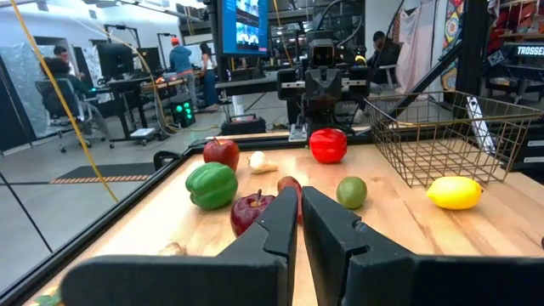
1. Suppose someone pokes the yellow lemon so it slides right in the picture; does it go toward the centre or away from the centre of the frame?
away from the centre
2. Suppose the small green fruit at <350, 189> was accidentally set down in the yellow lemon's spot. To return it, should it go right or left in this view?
left
